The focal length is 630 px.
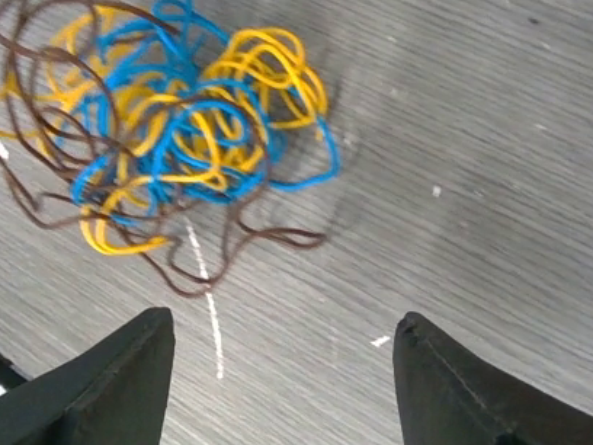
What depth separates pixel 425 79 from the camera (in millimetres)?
202

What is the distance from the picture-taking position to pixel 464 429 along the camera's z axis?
0.291ft

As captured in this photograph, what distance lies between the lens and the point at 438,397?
0.10 metres

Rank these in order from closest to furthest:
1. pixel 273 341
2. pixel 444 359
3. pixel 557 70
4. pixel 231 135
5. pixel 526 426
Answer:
pixel 526 426 < pixel 444 359 < pixel 557 70 < pixel 231 135 < pixel 273 341

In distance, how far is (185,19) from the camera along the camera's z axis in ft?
0.76

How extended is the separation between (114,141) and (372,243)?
0.10 meters

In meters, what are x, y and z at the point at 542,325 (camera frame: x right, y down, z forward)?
(0.079, 0.033, 0.201)

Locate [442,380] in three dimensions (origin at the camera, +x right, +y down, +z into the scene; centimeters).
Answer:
(2.3, 2.5, 10.0)

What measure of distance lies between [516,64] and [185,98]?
0.358 ft

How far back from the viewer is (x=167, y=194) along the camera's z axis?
0.781 feet

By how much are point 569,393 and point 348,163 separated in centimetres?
10.5

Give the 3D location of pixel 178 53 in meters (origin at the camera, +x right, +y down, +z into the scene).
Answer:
(-0.043, -0.061, 0.229)

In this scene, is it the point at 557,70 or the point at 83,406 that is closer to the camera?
the point at 83,406

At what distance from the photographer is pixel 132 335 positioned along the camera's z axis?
0.401 feet

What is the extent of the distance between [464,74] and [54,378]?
151 millimetres

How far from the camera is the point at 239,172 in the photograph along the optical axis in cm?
22.3

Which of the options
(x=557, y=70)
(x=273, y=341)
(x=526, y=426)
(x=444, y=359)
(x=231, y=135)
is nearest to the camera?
(x=526, y=426)

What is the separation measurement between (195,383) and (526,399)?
0.19 metres

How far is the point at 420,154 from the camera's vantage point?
207 millimetres

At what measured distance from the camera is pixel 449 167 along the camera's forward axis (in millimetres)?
204

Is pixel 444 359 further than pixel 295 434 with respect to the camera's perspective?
No

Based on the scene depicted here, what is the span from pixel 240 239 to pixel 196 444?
0.10 meters
